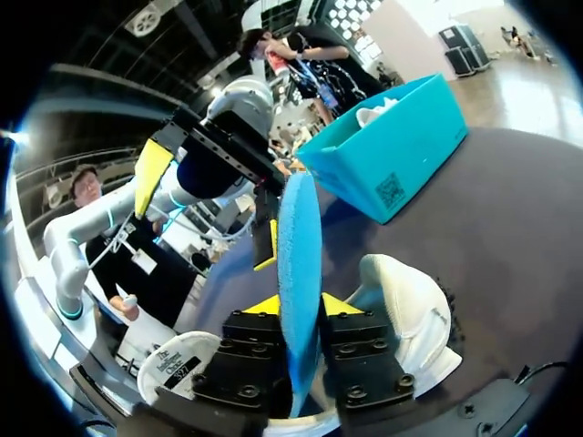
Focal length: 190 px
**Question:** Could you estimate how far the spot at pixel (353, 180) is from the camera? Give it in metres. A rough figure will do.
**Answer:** 0.26 metres

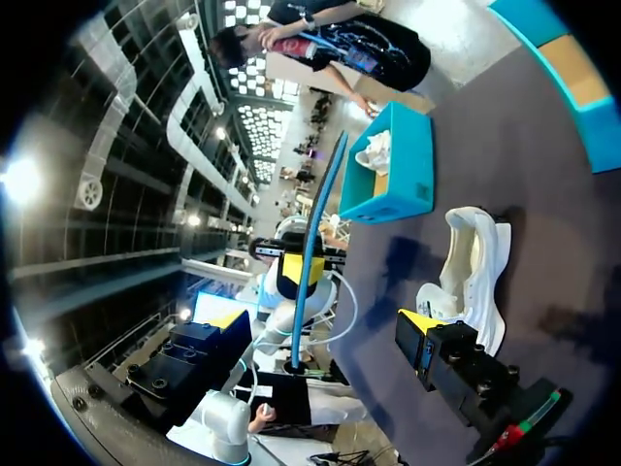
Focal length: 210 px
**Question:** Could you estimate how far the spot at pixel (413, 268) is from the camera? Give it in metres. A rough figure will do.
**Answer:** 0.50 metres

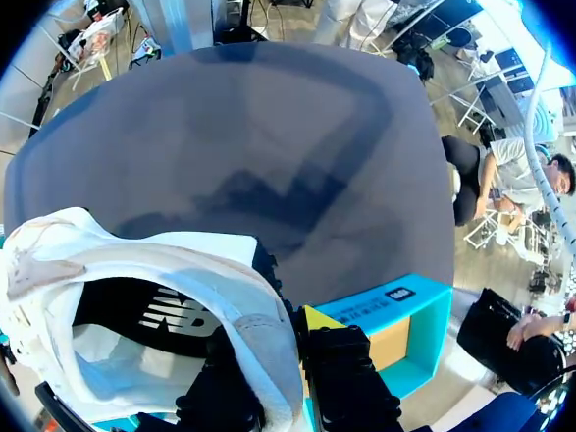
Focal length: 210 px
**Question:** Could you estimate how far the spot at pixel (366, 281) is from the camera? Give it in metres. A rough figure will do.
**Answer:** 0.43 metres

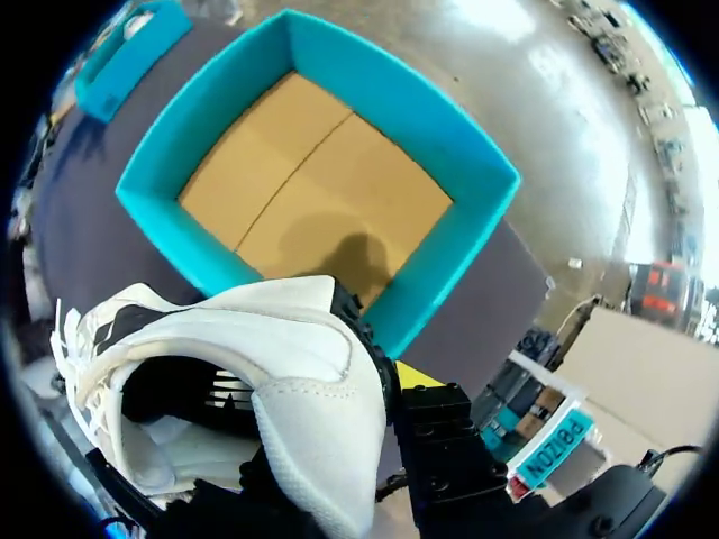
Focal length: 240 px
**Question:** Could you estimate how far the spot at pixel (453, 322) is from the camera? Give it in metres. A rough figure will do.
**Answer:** 0.39 metres

